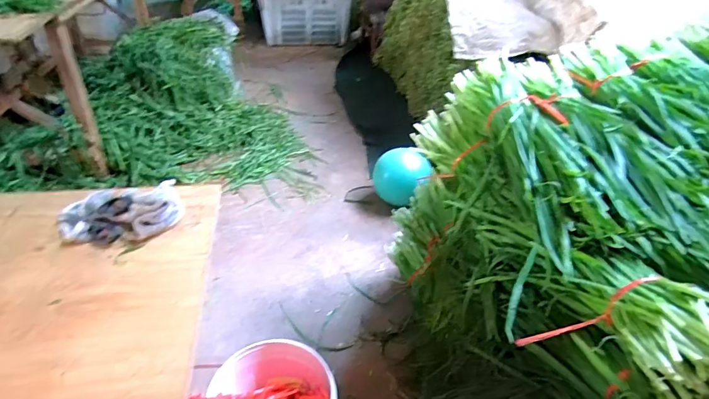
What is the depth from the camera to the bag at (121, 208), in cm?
66.3
